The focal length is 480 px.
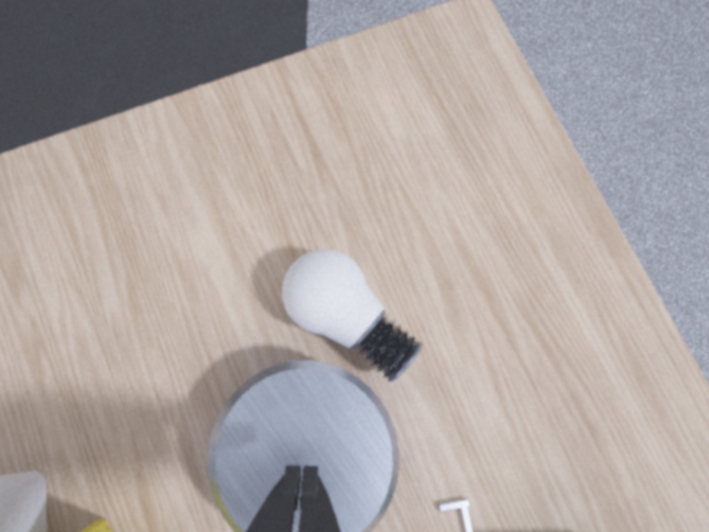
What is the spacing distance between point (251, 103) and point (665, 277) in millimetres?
1145

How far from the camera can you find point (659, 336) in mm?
277

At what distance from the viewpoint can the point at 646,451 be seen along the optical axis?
26.1cm

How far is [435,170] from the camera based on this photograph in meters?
0.29

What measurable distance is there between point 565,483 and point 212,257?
8.57 inches

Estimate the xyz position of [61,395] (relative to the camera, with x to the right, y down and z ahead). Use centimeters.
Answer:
(-14.8, 6.5, 23.2)

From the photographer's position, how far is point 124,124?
271mm

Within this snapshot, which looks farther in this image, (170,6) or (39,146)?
(170,6)

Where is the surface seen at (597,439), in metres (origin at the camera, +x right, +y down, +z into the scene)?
(0.125, 0.090, 0.259)

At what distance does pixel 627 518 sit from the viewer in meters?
0.25

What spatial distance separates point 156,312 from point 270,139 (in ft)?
0.38

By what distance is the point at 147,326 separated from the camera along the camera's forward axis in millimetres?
245

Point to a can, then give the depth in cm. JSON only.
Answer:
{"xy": [304, 433], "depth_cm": 20.9}

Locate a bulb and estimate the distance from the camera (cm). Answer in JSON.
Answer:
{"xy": [346, 310], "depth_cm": 22.3}

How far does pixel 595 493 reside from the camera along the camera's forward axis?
0.827 feet

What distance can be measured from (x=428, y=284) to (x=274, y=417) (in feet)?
0.37

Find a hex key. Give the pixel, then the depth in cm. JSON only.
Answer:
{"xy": [467, 531], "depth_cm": 23.6}

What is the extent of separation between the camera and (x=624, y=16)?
51.46 inches
